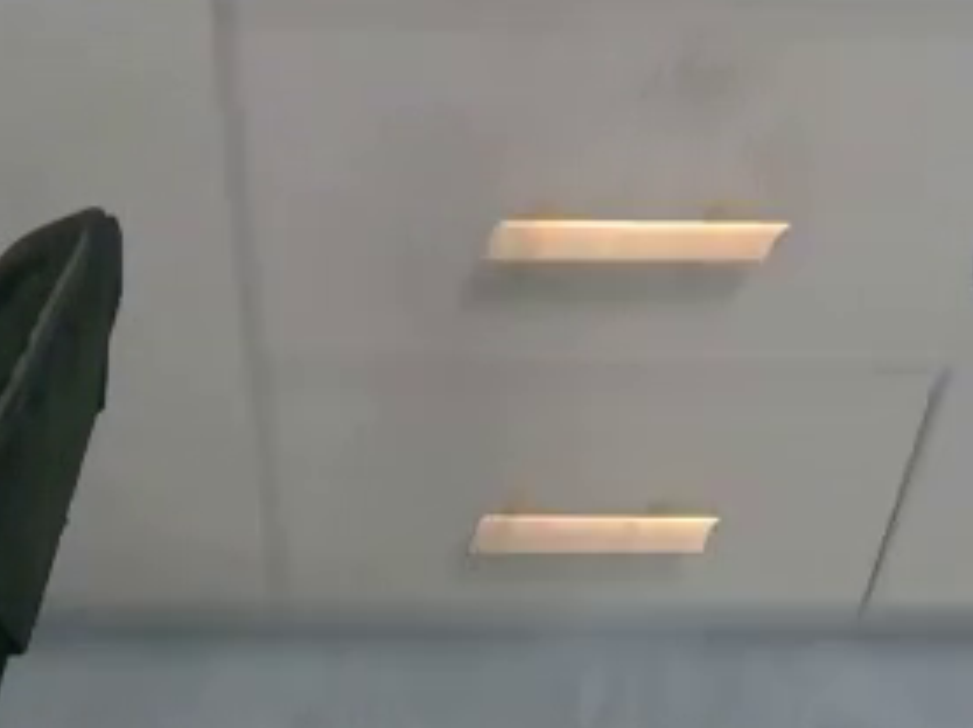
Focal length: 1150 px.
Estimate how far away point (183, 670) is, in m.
0.809
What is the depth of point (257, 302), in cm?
64.9
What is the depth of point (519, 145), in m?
0.588
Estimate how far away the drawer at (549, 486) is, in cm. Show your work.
Real span ≈ 40.1 cm
Edges: (280, 484), (893, 490)
Apparent span = √((893 − 280)² + (490 − 484)²) = 613 px
Distance from the camera = focal length × real span ÷ apparent span = 1150 × 40.1 ÷ 613 = 75.2 cm
